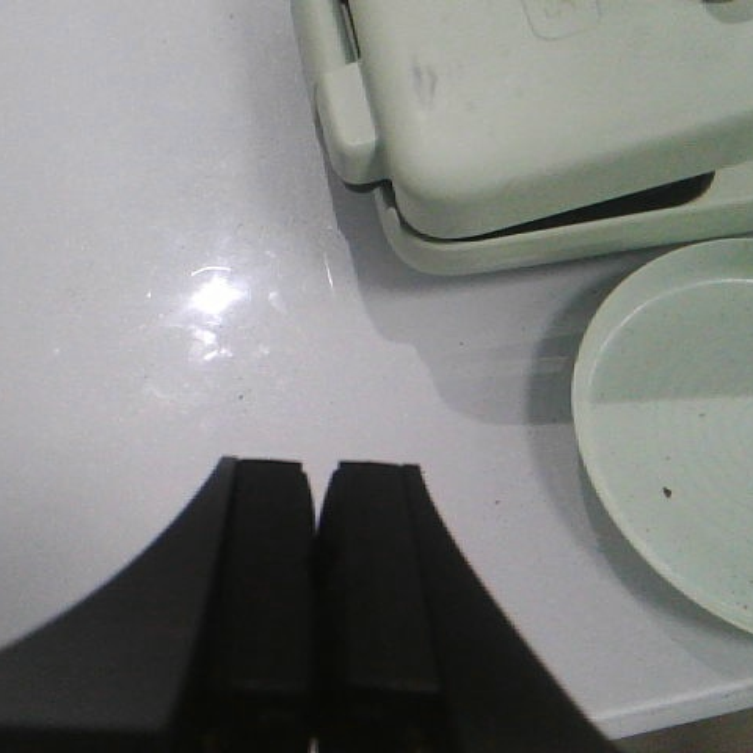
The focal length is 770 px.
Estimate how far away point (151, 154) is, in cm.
43.7
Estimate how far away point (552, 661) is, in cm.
31.8
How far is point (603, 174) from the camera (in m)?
0.302
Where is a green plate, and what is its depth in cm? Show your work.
Position in the image: (698, 388)
Endpoints: (697, 245), (697, 601)
Apparent span = 601 - 245 = 356 px
True span ≈ 16.3 cm
Depth = focal length × true span / apparent span = 770 × 16.3 / 356 = 35.3 cm
